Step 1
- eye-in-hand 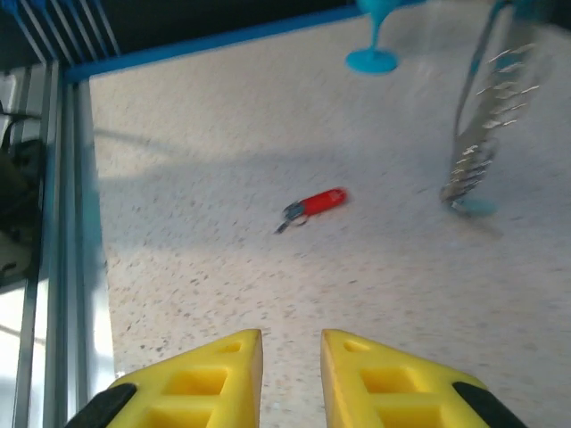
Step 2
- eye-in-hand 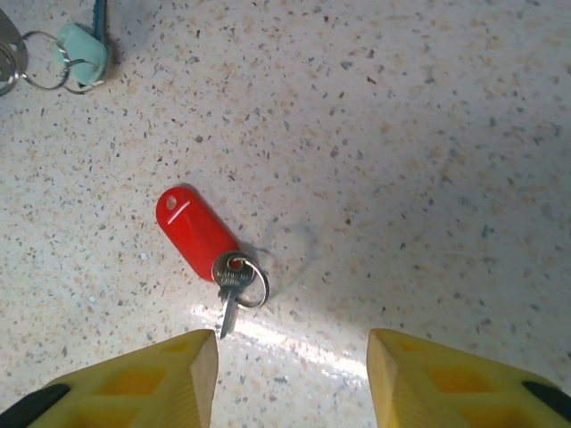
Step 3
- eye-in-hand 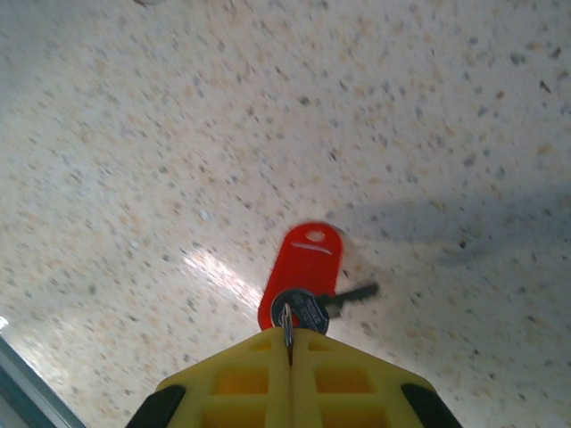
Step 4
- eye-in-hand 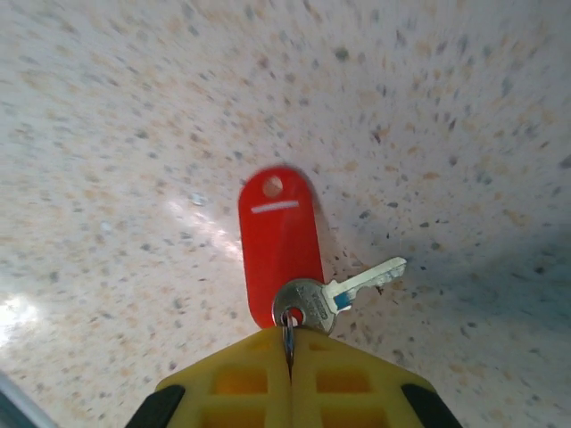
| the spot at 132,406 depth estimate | 0.14 m |
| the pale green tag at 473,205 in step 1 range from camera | 0.32 m |
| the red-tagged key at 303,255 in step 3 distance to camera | 0.12 m |
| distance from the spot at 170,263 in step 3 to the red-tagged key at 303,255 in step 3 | 0.07 m |
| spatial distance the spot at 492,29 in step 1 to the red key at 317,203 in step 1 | 0.45 m |
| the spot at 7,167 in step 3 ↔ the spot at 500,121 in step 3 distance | 0.24 m |
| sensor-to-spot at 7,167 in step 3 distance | 0.20 m |
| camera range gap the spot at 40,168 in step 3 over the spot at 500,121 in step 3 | 0.08 m |
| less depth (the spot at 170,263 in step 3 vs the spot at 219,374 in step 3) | The spot at 219,374 in step 3 |
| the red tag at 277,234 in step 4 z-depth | 0.10 m |
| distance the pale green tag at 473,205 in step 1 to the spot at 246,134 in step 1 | 0.25 m |
